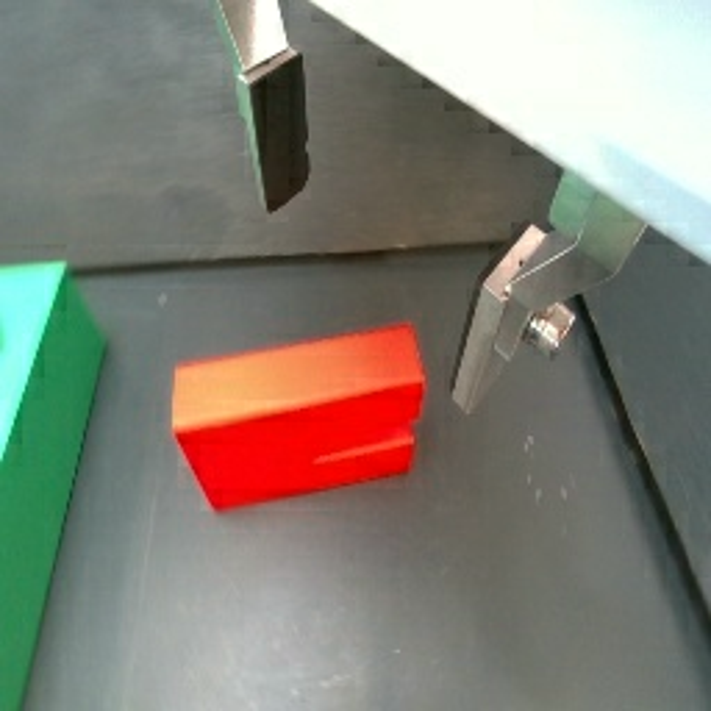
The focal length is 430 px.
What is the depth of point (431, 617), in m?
0.192
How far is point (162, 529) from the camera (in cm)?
21.2
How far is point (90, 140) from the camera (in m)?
0.273
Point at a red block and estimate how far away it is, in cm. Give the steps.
Pixel: (287, 420)
Edges: (178, 440), (421, 396)
Apparent span = √((421 - 178)² + (440 - 396)²) = 247 px
Physical span ≈ 9.9 cm
Depth = focal length × physical span / apparent span = 430 × 9.9 / 247 = 17.2 cm
